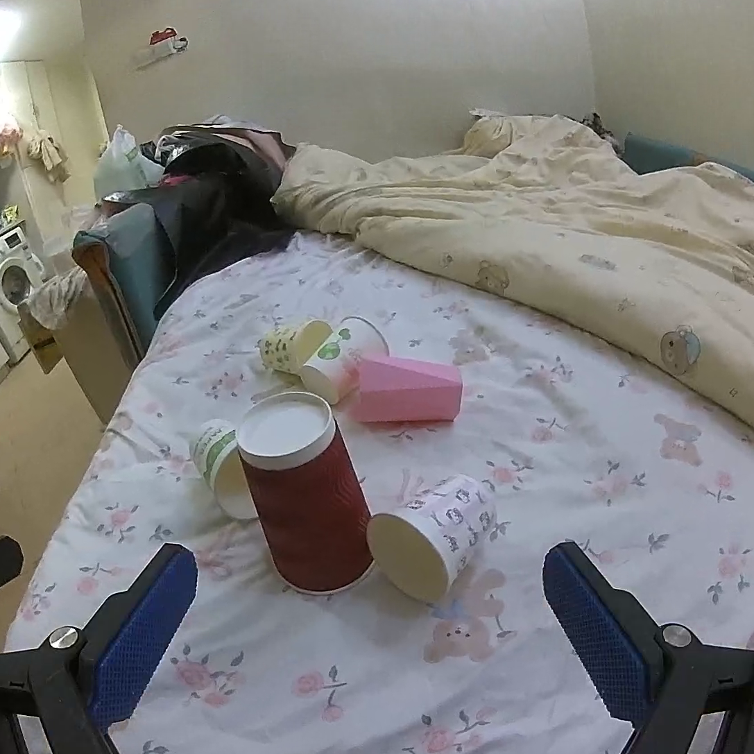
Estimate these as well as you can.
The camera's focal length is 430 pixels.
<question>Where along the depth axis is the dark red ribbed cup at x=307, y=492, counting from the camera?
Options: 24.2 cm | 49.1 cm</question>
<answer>24.2 cm</answer>
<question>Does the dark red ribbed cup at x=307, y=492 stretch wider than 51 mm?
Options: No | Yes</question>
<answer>Yes</answer>
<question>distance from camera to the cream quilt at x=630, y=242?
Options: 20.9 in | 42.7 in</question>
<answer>20.9 in</answer>
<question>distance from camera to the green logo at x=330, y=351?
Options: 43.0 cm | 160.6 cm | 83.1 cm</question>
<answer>43.0 cm</answer>
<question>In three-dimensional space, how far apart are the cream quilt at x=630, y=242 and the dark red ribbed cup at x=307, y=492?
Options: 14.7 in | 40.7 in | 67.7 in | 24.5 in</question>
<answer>24.5 in</answer>
